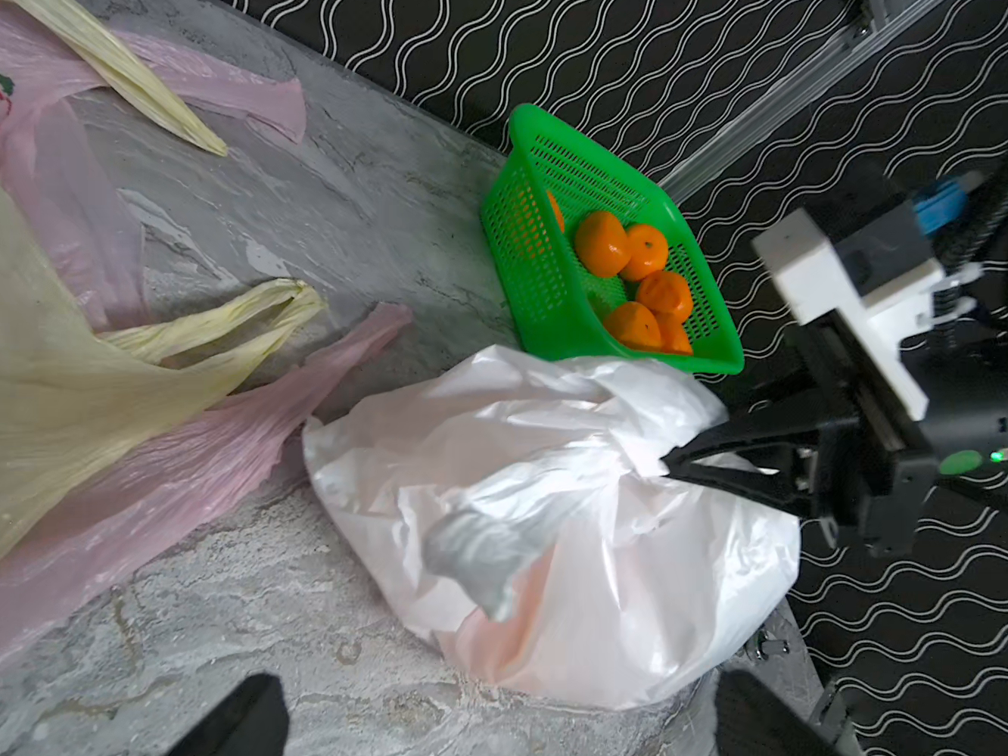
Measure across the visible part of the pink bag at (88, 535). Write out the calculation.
True span: about 3.7 cm
Opposite edges: (63, 500), (120, 580)
Span in the image = sqrt((120 - 63)^2 + (580 - 500)^2) = 98 px
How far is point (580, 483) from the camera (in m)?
0.232
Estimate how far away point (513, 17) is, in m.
0.533
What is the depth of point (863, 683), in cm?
69.2
